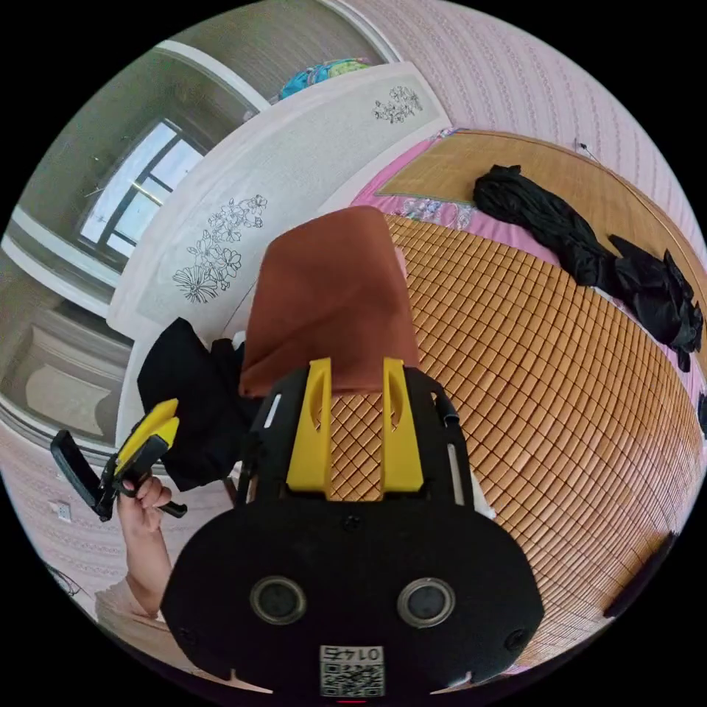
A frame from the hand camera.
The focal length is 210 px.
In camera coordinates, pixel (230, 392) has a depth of 0.339 m.
